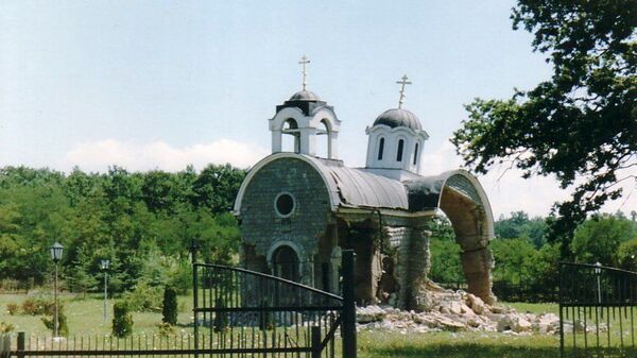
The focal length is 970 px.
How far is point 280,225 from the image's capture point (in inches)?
1277

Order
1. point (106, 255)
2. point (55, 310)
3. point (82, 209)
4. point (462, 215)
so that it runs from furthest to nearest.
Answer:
1. point (82, 209)
2. point (106, 255)
3. point (462, 215)
4. point (55, 310)

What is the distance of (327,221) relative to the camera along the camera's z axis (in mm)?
31438

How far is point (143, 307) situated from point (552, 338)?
1971 centimetres

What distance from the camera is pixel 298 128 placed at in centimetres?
3338

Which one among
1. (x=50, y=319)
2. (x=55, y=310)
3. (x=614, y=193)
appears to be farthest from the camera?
(x=50, y=319)

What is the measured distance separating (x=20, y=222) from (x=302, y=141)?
32.5m

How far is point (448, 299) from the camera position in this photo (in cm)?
3447

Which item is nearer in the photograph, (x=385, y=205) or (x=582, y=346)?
(x=582, y=346)

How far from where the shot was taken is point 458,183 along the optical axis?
120 feet

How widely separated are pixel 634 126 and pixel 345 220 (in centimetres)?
1436

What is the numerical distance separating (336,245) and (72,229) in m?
26.7

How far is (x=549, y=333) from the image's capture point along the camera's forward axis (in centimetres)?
2795

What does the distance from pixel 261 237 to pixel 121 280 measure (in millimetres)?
18700

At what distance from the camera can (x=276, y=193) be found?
3253cm

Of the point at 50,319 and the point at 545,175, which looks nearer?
the point at 545,175

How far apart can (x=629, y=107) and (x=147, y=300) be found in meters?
25.9

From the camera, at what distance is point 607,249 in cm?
4978

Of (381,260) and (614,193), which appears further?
(381,260)

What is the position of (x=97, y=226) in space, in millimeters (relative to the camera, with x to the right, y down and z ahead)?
(-12210, 2635, 53688)

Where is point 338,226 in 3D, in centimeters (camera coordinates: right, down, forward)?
(65, 157, 3206)

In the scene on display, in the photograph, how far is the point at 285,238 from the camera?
106 feet

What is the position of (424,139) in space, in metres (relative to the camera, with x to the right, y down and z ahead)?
(4.10, -1.53, 37.81)
